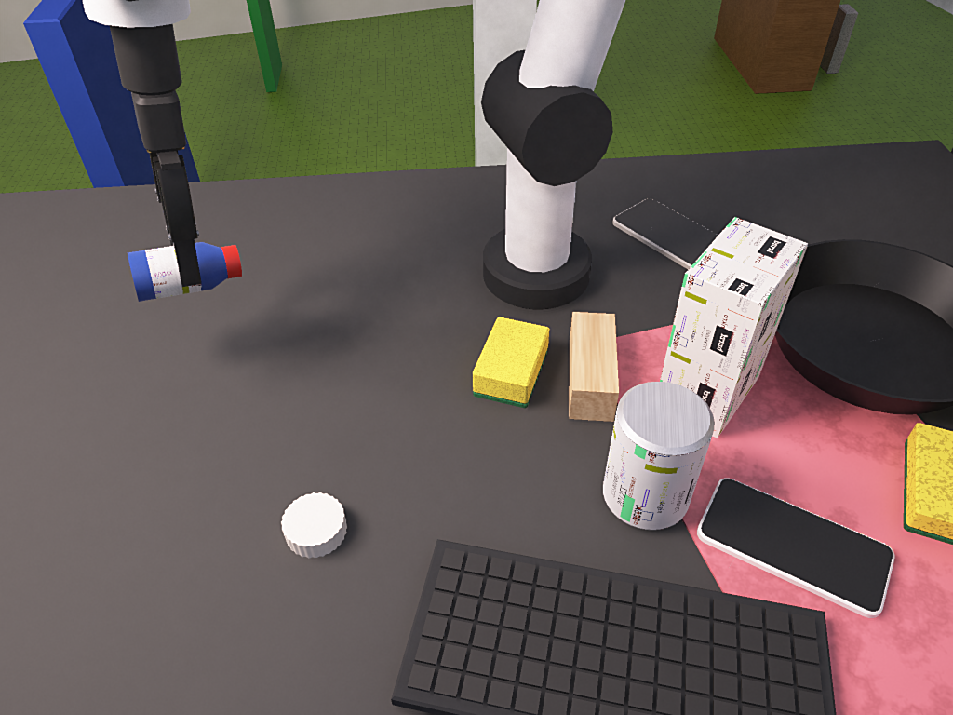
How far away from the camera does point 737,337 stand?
619 millimetres

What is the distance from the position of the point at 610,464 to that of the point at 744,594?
0.467ft

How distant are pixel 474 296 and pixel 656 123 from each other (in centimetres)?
182.7

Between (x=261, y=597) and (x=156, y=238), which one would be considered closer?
(x=261, y=597)

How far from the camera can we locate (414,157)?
2.311m

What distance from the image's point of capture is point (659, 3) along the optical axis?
3.148 metres

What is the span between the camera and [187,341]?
0.807 metres

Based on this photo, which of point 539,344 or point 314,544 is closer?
point 314,544

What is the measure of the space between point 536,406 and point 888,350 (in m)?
0.369

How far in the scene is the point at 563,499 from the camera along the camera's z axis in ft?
2.167

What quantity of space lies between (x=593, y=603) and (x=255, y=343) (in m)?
0.445

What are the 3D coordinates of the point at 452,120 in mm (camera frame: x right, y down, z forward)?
(-77, -772, 2471)

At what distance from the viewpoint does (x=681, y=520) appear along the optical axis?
644 mm

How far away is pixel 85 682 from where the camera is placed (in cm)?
55.4

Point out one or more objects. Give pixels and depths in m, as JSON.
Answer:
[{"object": "sponge", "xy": [511, 362], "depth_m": 0.731}, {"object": "keyboard", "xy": [602, 644], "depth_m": 0.553}]

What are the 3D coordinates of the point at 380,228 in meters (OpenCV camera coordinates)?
(-0.120, -0.161, 0.945)

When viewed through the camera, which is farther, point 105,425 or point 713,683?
point 105,425

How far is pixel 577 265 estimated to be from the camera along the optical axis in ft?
2.732
